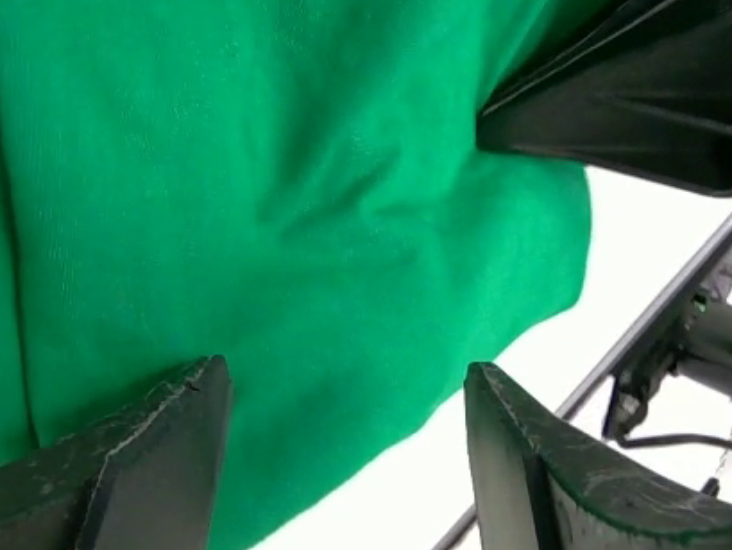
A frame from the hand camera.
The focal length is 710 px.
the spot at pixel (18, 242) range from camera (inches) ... 5
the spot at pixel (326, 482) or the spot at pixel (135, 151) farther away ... spot at pixel (326, 482)
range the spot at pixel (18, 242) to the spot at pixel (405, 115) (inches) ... 4
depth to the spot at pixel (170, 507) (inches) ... 4
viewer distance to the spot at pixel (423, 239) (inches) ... 7
